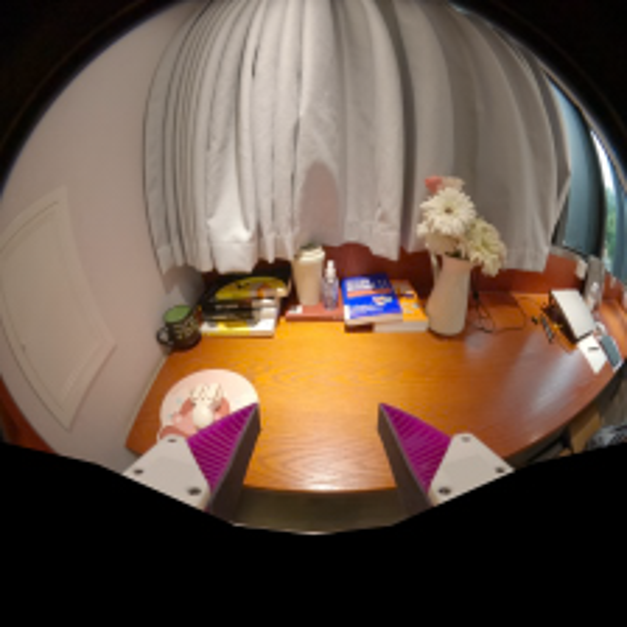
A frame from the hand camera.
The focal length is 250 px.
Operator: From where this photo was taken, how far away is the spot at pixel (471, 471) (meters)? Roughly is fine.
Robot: Looks like 0.06 m.
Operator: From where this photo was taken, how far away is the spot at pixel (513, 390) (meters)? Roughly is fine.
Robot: Looks like 0.41 m.
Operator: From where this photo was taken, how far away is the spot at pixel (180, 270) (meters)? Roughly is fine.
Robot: Looks like 0.65 m.
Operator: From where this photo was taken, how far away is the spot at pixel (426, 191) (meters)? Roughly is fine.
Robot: Looks like 0.49 m.
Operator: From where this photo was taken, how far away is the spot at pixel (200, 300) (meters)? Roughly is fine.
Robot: Looks like 0.67 m.
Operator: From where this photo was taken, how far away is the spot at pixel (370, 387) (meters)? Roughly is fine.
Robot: Looks like 0.48 m.
